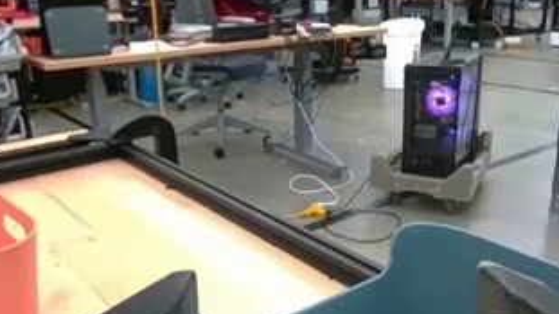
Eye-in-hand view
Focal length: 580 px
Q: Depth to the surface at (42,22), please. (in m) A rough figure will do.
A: 2.4 meters
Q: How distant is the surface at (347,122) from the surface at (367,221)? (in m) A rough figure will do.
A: 1.8 meters
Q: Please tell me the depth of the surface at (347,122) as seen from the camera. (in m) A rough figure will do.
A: 4.4 meters
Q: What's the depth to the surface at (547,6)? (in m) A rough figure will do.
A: 5.5 meters
